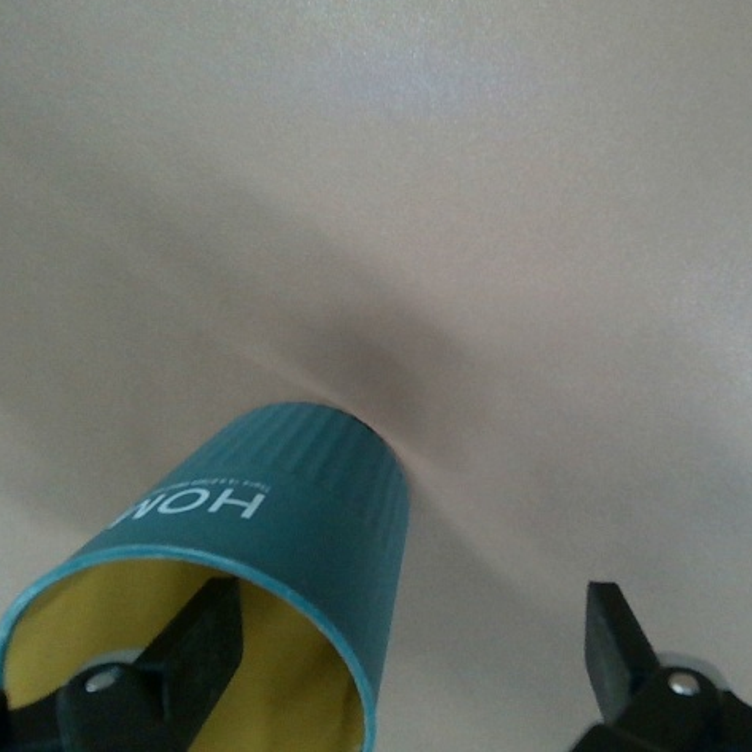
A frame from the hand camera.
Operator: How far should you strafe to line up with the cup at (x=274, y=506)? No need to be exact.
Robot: Left by 3 centimetres.
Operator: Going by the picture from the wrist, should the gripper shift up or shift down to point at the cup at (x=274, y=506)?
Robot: Up.
